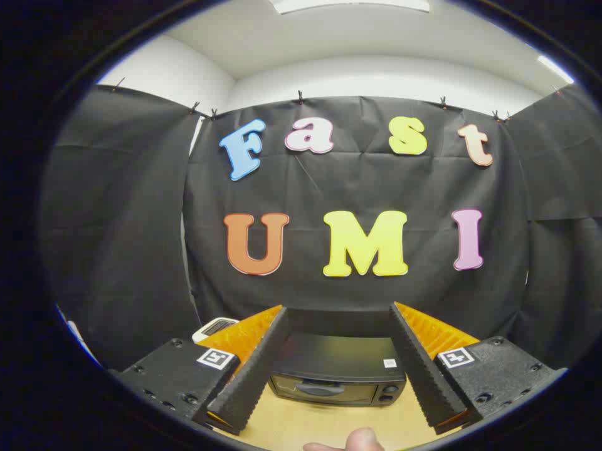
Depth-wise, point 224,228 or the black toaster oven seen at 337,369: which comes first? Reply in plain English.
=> Weighing point 224,228 against the black toaster oven seen at 337,369 for camera distance, the nearer is the black toaster oven seen at 337,369.
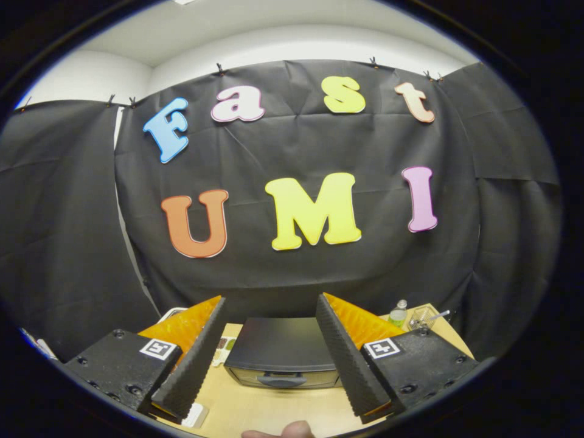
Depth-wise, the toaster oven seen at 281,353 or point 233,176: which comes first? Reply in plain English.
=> Weighing the toaster oven seen at 281,353 against point 233,176 for camera distance, the nearer is the toaster oven seen at 281,353.
